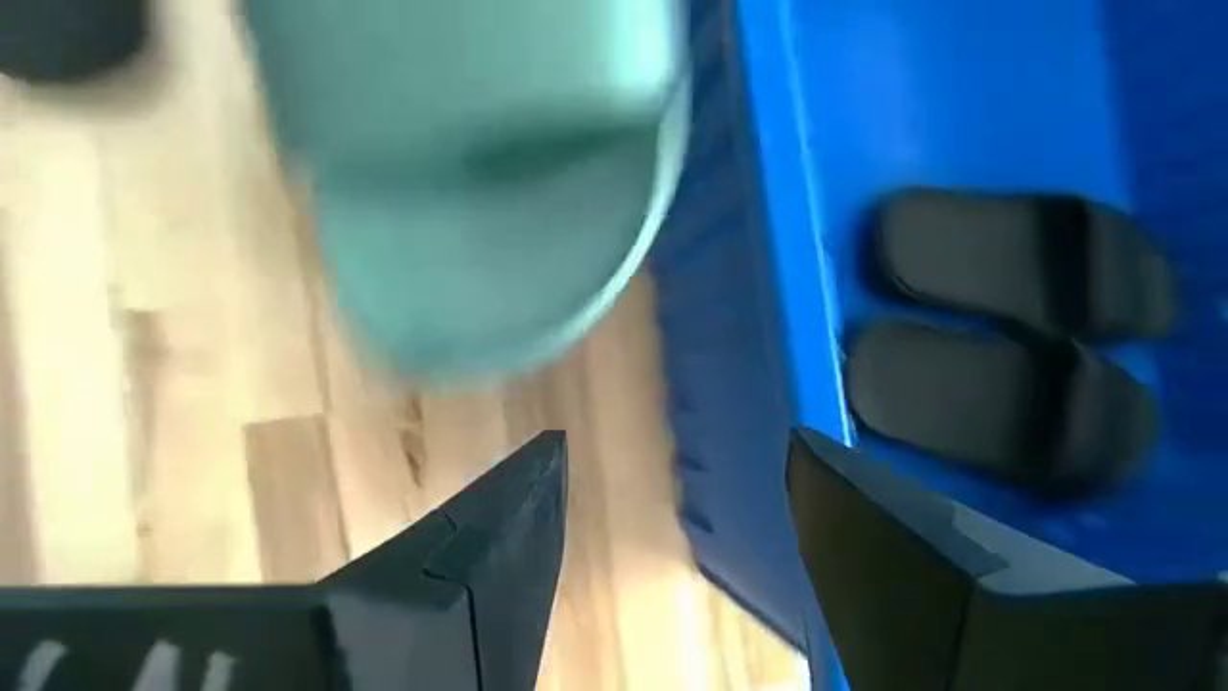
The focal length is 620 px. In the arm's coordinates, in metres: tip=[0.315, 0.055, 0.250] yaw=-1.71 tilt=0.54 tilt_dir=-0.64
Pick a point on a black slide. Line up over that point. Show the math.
Black slide: at (1042, 262)
Where the gripper would land: (511, 430)
Error right in the image ≈ 0.359 m
Error up in the image ≈ 0.114 m
Image right, in the arm's axes = (cos(yaw), sin(yaw)) = (cos(-1.71), sin(-1.71)) = (-0.139, -0.990)
Image up, in the arm's axes = (-sin(yaw), cos(yaw)) = (0.990, -0.139)
Move = error right * image right + error up * image up = 0.359 * (-0.139, -0.990) + 0.114 * (0.990, -0.139) = (0.063, -0.371) m
Target = tip + move = (0.315, 0.055) + (0.063, -0.371) = (0.378, -0.316) m
Distance to move = sqrt(0.063^2 + (-0.371)^2) = 0.376 m
Lined up before the move (within 0.02 m)? 0.376 >= 0.02, so no
